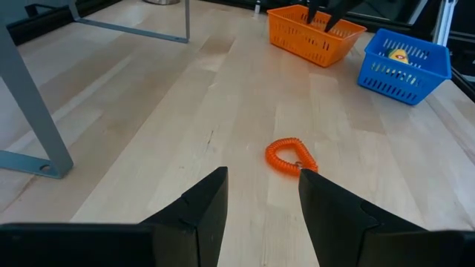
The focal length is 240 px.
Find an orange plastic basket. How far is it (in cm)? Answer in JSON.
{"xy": [322, 47], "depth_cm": 40.3}
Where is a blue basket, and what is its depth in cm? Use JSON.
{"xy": [403, 81], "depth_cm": 33.9}
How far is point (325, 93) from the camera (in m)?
0.354
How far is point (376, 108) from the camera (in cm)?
33.8
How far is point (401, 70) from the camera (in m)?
0.333
